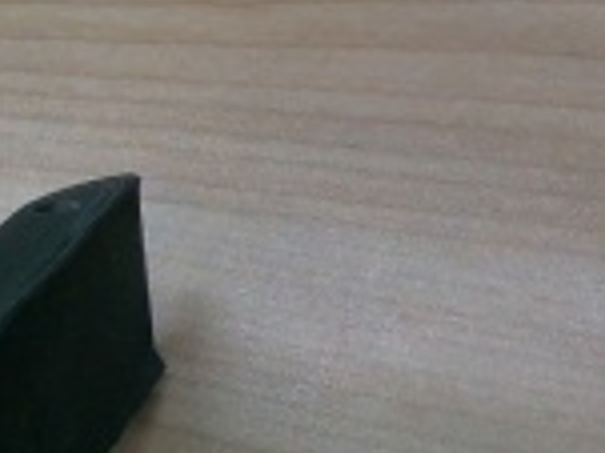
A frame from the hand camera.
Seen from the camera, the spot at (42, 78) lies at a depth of 12.8 centimetres.
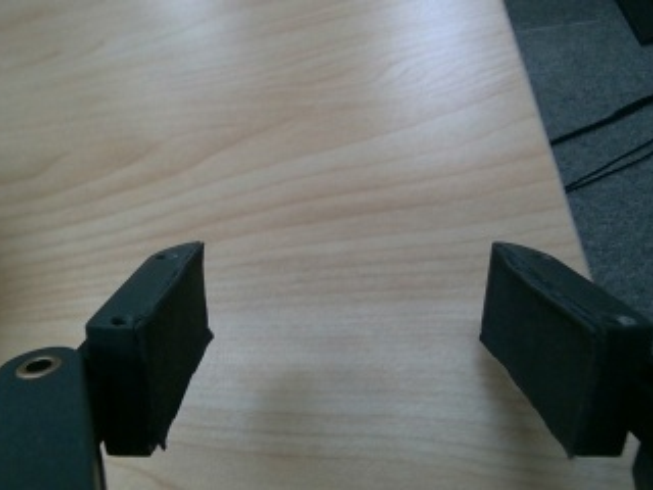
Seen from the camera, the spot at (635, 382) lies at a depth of 6.6 centimetres.
